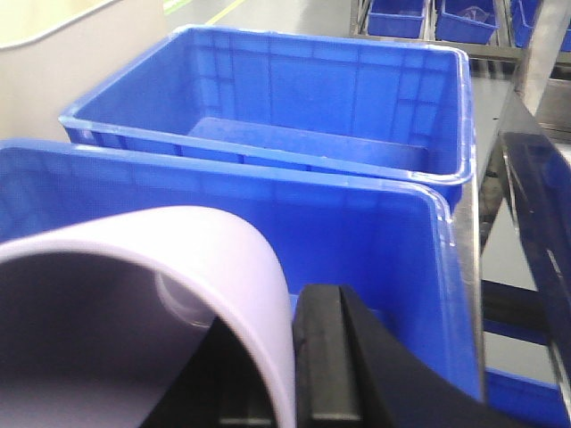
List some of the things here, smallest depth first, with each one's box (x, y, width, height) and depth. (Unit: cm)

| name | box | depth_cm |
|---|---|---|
| blue plastic bin | [0, 140, 481, 258] | 40.5 |
| blue plastic bin | [60, 27, 414, 179] | 67.9 |

